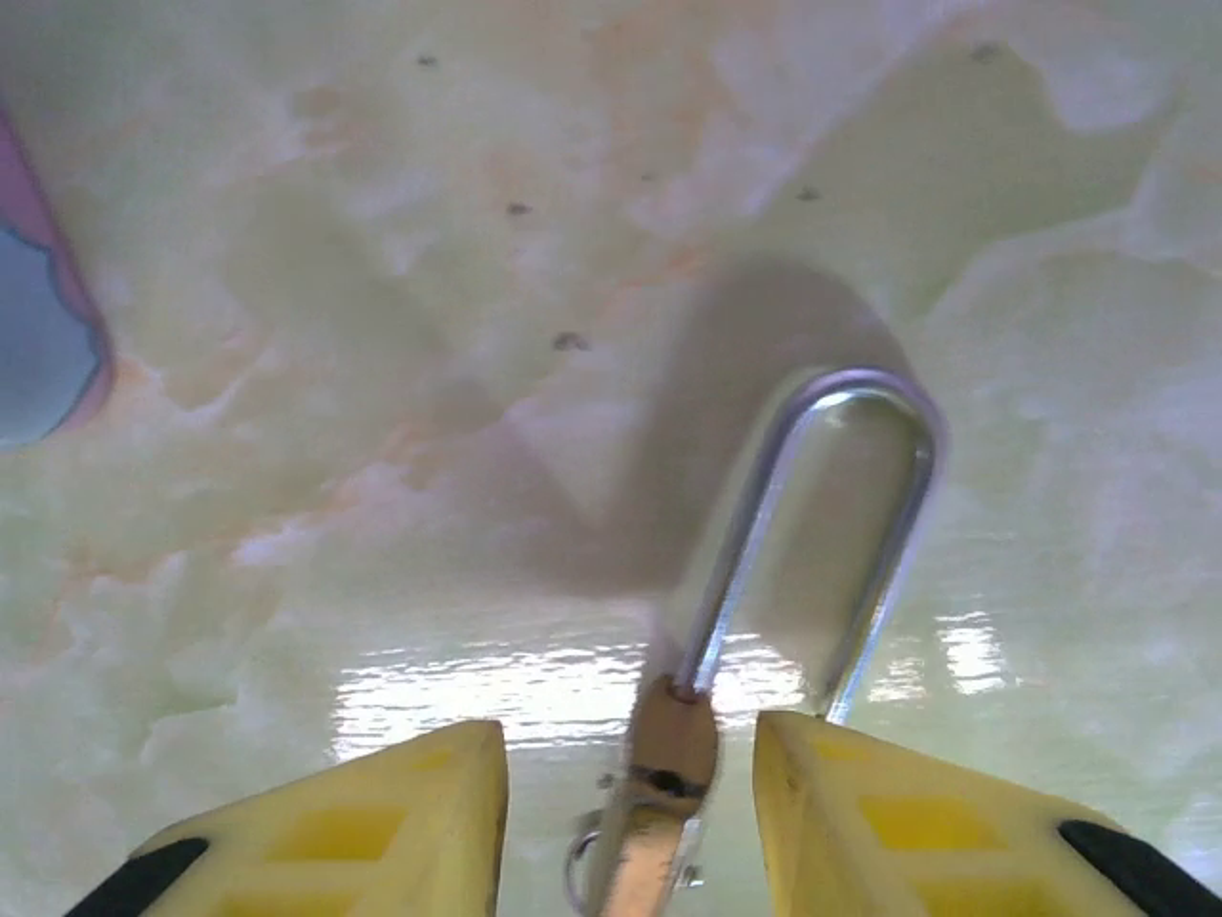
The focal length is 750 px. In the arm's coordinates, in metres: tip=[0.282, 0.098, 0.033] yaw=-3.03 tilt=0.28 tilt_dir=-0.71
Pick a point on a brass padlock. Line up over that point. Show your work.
Brass padlock: at (663, 755)
Where the gripper would land: (658, 659)
Offset right in the image ≈ 0.002 m
Offset up in the image ≈ -0.006 m
Image right, in the arm's axes = (cos(yaw), sin(yaw)) = (cos(-3.03), sin(-3.03)) = (-0.994, -0.111)
Image up, in the arm's axes = (-sin(yaw), cos(yaw)) = (0.111, -0.994)
Move = offset right · image right + offset up · image up = 0.002 · (-0.994, -0.111) + (-0.006) · (0.111, -0.994) = (-0.003, 0.006) m
New position = tip + move = (0.282, 0.098) + (-0.003, 0.006) = (0.279, 0.104) m
Length of the move = √((-0.003)² + 0.006²) = 0.007 m
Lined up before the move (within 0.02 m)? 0.007 < 0.02, so yes
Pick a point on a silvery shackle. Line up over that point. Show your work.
Silvery shackle: at (821, 497)
Where the gripper would land: (658, 659)
Offset right in the image ≈ 0.024 m
Offset up in the image ≈ 0.026 m
Image right, in the arm's axes = (cos(yaw), sin(yaw)) = (cos(-3.03), sin(-3.03)) = (-0.994, -0.111)
Image up, in the arm's axes = (-sin(yaw), cos(yaw)) = (0.111, -0.994)
Move = offset right · image right + offset up · image up = 0.024 · (-0.994, -0.111) + 0.026 · (0.111, -0.994) = (-0.021, -0.029) m
New position = tip + move = (0.282, 0.098) + (-0.021, -0.029) = (0.261, 0.069) m
Length of the move = √((-0.021)² + (-0.029)²) = 0.036 m
Lined up before the move (within 0.02 m)? 0.036 ≥ 0.02, so no
